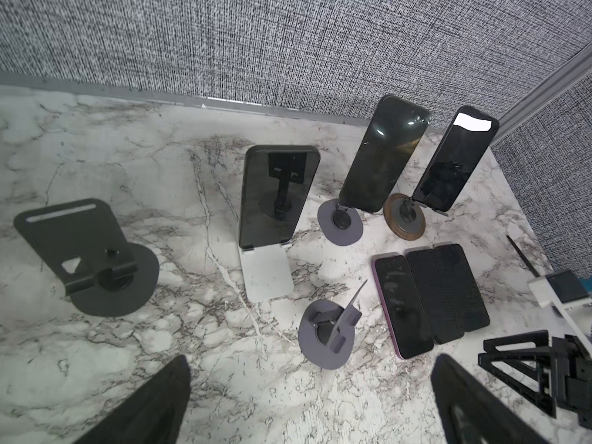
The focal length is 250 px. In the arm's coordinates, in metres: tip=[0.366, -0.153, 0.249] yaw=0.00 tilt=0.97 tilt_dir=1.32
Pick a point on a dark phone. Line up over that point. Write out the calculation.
Dark phone: at (281, 167)
Where the gripper would land: (238, 363)
Error right in the picture ≈ 0.004 m
Error up in the picture ≈ 0.154 m
Picture right, in the arm's axes = (cos(yaw), sin(yaw)) = (cos(0.00), sin(0.00)) = (1.000, 0.000)
Picture up, in the arm's axes = (-sin(yaw), cos(yaw)) = (0.000, 1.000)
Move = error right × picture right + error up × picture up = 0.004 × (1.000, 0.000) + 0.154 × (0.000, 1.000) = (0.004, 0.154) m
Goal = tip + move = (0.366, -0.153) + (0.004, 0.154) = (0.370, 0.001) m
Length of the move = √(0.004² + 0.154²) = 0.154 m
Already lined up (within 0.02 m)? 0.154 ≥ 0.02, so no
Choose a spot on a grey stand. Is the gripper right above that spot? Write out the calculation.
Grey stand: at (335, 346)
Where the gripper would land: (238, 363)
Error right in the picture ≈ 0.102 m
Error up in the picture ≈ 0.017 m
Picture right, in the arm's axes = (cos(yaw), sin(yaw)) = (cos(0.00), sin(0.00)) = (1.000, 0.000)
Picture up, in the arm's axes = (-sin(yaw), cos(yaw)) = (0.000, 1.000)
Move = error right × picture right + error up × picture up = 0.102 × (1.000, 0.000) + 0.017 × (0.000, 1.000) = (0.102, 0.017) m
Goal = tip + move = (0.366, -0.153) + (0.102, 0.017) = (0.468, -0.136) m
Length of the move = √(0.102² + 0.017²) = 0.103 m
Lined up (within 0.02 m)? 0.103 ≥ 0.02, so no
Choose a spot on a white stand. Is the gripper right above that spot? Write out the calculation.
White stand: at (263, 261)
Where the gripper would land: (238, 363)
Error right in the picture ≈ 0.021 m
Error up in the picture ≈ 0.120 m
Picture right, in the arm's axes = (cos(yaw), sin(yaw)) = (cos(0.00), sin(0.00)) = (1.000, 0.000)
Picture up, in the arm's axes = (-sin(yaw), cos(yaw)) = (0.000, 1.000)
Move = error right × picture right + error up × picture up = 0.021 × (1.000, 0.000) + 0.120 × (0.000, 1.000) = (0.021, 0.120) m
Goal = tip + move = (0.366, -0.153) + (0.021, 0.120) = (0.387, -0.033) m
Length of the move = √(0.021² + 0.120²) = 0.122 m
Lined up (within 0.02 m)? 0.122 ≥ 0.02, so no
